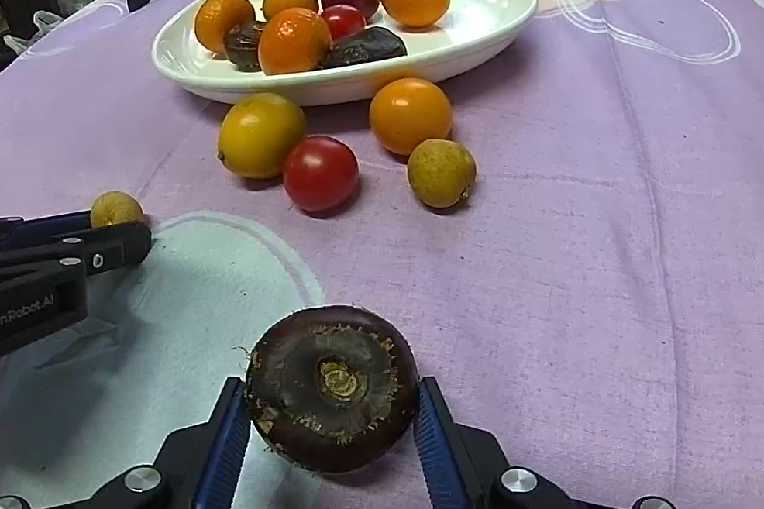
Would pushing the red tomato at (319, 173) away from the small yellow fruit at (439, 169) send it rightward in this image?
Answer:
No
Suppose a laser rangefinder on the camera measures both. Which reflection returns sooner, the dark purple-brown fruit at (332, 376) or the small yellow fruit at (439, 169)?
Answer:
The dark purple-brown fruit
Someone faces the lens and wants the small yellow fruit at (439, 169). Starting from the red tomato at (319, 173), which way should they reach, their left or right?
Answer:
Left
